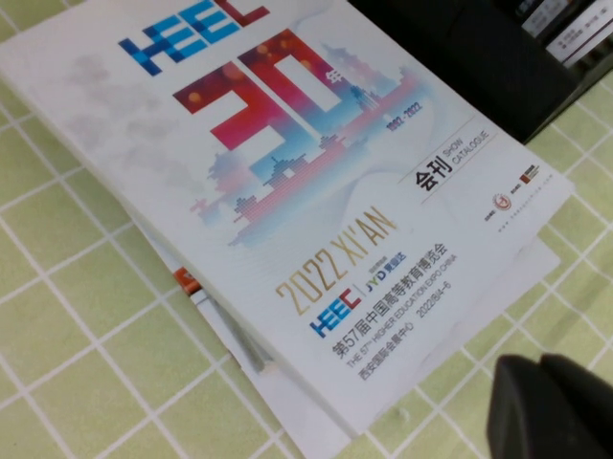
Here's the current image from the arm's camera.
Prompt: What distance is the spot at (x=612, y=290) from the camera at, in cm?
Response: 40.1 cm

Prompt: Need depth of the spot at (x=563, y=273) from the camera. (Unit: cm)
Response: 39.8 cm

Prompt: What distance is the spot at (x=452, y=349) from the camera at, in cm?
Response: 35.0 cm

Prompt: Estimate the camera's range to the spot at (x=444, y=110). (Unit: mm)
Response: 385 mm

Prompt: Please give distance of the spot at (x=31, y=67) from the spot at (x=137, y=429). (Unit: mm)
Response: 212 mm

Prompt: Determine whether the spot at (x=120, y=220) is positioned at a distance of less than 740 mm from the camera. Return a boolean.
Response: true

